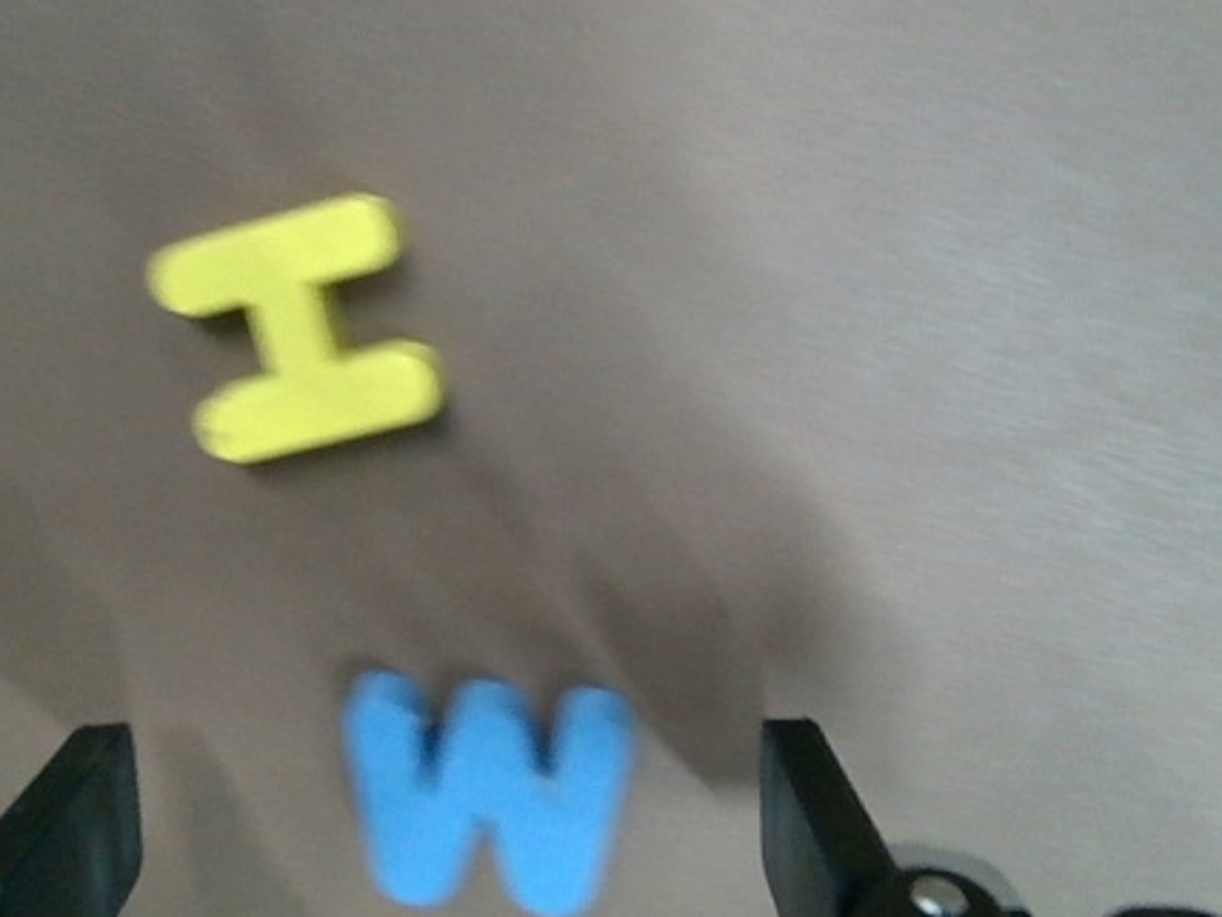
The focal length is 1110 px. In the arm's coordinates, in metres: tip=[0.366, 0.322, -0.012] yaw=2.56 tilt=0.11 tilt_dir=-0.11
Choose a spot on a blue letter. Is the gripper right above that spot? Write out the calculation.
Blue letter: pixel (432, 792)
Going straight down, the gripper lands at: (450, 740)
Offset right in the image ≈ -0.001 m
Offset up in the image ≈ -0.003 m
Image right, in the arm's axes = (cos(yaw), sin(yaw)) = (cos(2.56), sin(2.56)) = (-0.836, 0.549)
Image up, in the arm's axes = (-sin(yaw), cos(yaw)) = (-0.549, -0.836)
Move = offset right × image right + offset up × image up = -0.001 × (-0.836, 0.549) + (-0.003) × (-0.549, -0.836) = (0.002, 0.002) m
Goal = tip + move = (0.366, 0.322) + (0.002, 0.002) = (0.368, 0.324) m
Length of the move = √(0.002² + 0.002²) = 0.003 m
Lined up (within 0.02 m)? 0.003 < 0.02, so yes
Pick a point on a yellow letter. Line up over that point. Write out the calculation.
Yellow letter: pixel (324, 392)
Going straight down, the gripper lands at: (450, 740)
Offset right in the image ≈ -0.013 m
Offset up in the image ≈ 0.055 m
Image right, in the arm's axes = (cos(yaw), sin(yaw)) = (cos(2.56), sin(2.56)) = (-0.836, 0.549)
Image up, in the arm's axes = (-sin(yaw), cos(yaw)) = (-0.549, -0.836)
Move = offset right × image right + offset up × image up = -0.013 × (-0.836, 0.549) + 0.055 × (-0.549, -0.836) = (-0.019, -0.053) m
Goal = tip + move = (0.366, 0.322) + (-0.019, -0.053) = (0.347, 0.269) m
Length of the move = √((-0.019)² + (-0.053)²) = 0.056 m
Already lined up (within 0.02 m)? 0.056 ≥ 0.02, so no
